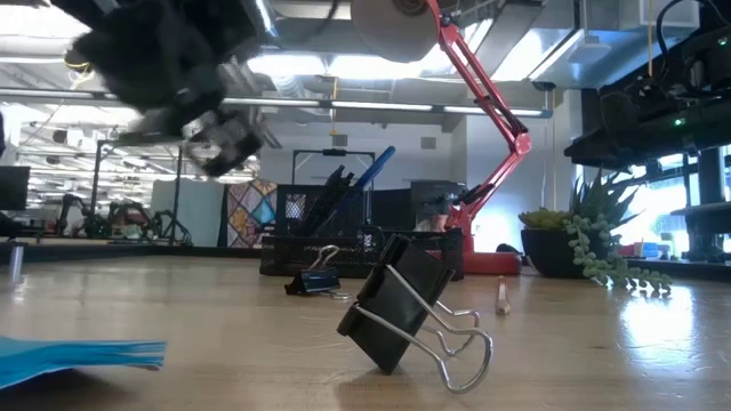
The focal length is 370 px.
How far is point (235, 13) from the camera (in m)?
0.267
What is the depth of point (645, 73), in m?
0.476
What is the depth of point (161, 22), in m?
0.221
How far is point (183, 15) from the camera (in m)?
0.261
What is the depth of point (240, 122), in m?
0.310
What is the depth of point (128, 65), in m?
0.214
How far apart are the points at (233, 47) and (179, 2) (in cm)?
4.3
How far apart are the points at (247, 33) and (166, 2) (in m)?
0.062
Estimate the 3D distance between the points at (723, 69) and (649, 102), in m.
0.073
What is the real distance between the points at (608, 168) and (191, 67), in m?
0.555
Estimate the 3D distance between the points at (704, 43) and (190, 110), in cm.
56.5
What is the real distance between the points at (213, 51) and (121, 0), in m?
0.110
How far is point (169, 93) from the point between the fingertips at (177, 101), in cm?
0.5
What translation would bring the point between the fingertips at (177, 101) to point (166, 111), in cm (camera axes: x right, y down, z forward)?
-1.1, 0.3, 0.9
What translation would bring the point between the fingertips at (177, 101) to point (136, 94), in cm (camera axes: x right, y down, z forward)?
-3.1, -0.8, 1.6
